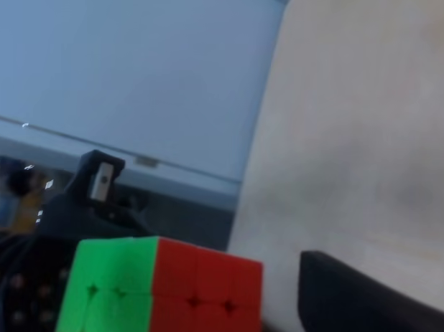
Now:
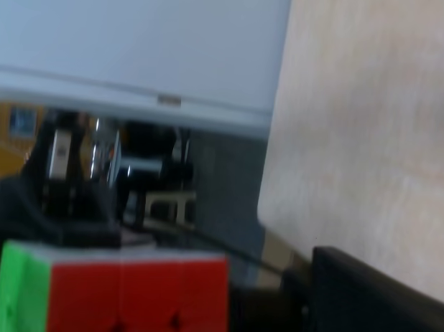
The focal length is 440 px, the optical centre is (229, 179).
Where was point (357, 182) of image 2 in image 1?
[322, 249]
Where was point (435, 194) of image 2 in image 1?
[393, 262]
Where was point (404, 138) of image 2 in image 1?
[366, 211]
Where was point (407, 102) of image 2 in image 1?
[369, 180]
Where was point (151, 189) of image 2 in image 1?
hidden
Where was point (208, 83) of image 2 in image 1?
[185, 150]
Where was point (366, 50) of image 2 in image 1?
[333, 134]
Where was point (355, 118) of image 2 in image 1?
[322, 191]
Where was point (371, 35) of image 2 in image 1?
[337, 122]
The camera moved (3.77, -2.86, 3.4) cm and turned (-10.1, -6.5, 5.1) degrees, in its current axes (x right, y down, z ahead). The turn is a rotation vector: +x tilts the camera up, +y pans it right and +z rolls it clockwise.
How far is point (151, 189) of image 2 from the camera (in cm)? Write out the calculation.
Same point in image 1: hidden, so can't triangulate
Depth ≈ 359.6 cm
